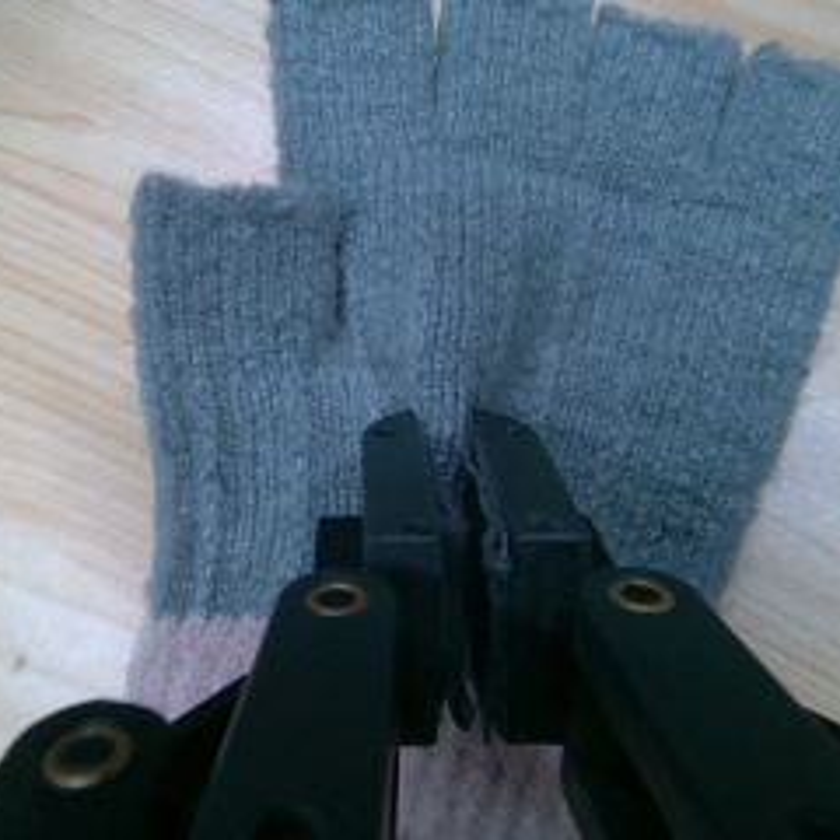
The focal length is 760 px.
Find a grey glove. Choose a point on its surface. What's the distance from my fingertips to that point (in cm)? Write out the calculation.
Where the fingertips would meet: pixel (440, 464), depth ≈ 11.2 cm
Grey glove: pixel (551, 295), depth ≈ 14.3 cm
Ahead = object depth - fingertip depth = 14.3 - 11.2 = 3.1 cm
Right of the fingertips ≈ 2.3 cm
Down from the fingertips ≈ -3.0 cm
Total distance = √(ahead² + right² + down²) = √(3.1² + 2.3² + (-3.0)²) = 4.9 cm
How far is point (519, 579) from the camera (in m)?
0.076
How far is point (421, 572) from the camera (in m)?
0.076
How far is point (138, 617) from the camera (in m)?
0.172
